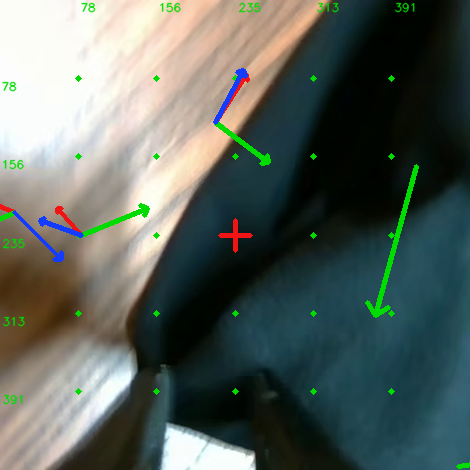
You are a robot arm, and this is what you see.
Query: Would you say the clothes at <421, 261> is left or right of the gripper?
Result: right
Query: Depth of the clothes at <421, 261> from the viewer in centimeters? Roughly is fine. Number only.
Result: 15
